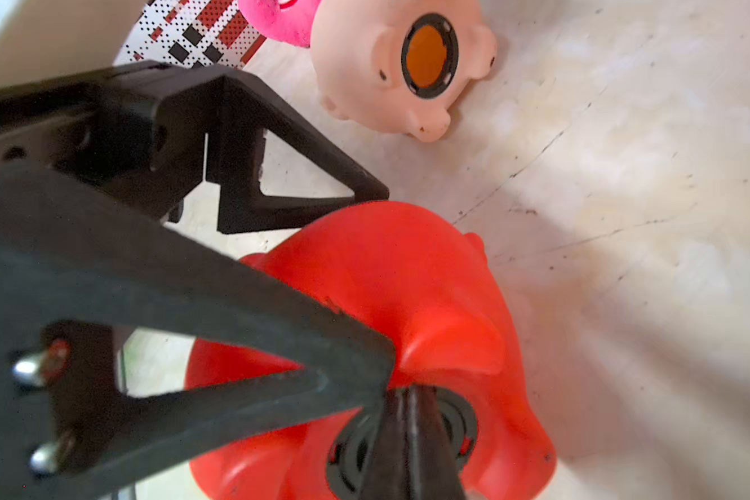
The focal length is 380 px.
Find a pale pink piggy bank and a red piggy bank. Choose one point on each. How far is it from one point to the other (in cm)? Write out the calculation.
Pale pink piggy bank: pixel (402, 39), depth ≈ 20.6 cm
Red piggy bank: pixel (380, 260), depth ≈ 11.1 cm
Offset in the image plane ≈ 9.9 cm
Depth offset = 20.6 − 11.1 = 9.5 cm
Total distance = √(offset in the image plane² + depth offset²) = √(9.9² + 9.5²) = 13.7 cm
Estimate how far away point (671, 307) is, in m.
0.147
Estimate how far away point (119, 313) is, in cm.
6.2
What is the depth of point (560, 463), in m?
0.143
